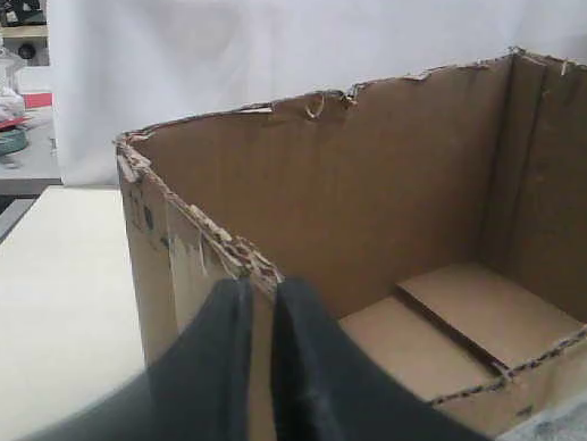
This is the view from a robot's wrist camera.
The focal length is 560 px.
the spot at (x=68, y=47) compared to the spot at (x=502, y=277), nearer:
spot at (x=502, y=277)
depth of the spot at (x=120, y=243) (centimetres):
56.1
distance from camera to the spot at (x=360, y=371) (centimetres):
8.1
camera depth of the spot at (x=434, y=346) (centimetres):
39.6
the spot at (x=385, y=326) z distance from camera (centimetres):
41.2
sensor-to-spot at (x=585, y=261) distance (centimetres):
39.8
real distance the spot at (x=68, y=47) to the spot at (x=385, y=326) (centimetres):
43.5
